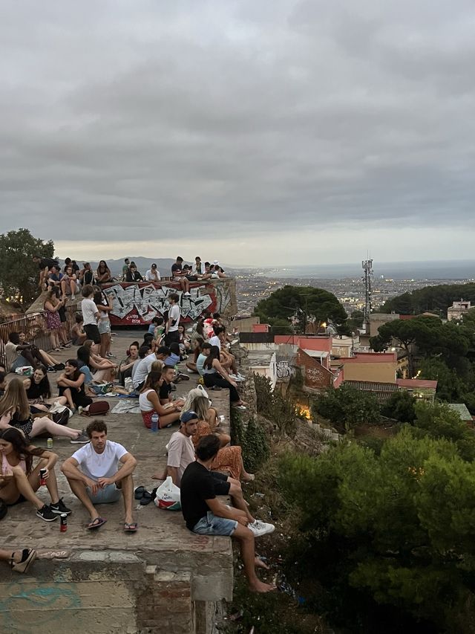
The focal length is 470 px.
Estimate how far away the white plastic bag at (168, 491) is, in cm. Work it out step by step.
Endpoints: (168, 476), (168, 510)
Actual span ≈ 35.1 cm
Apparent span = 510 - 476 = 34 px
Distance = focal length · actual span / apparent span = 470 · 35.1 / 34 = 485.2 cm
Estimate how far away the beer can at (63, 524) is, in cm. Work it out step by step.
Endpoints: (63, 514), (63, 532)
Actual span ≈ 17.4 cm
Apparent span = 532 - 514 = 18 px
Distance = focal length · actual span / apparent span = 470 · 17.4 / 18 = 454.3 cm
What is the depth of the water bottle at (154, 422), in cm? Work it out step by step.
Endpoints: (154, 411), (154, 431)
Actual span ≈ 29.2 cm
Apparent span = 431 - 411 = 20 px
Distance = focal length · actual span / apparent span = 470 · 29.2 / 20 = 686.2 cm
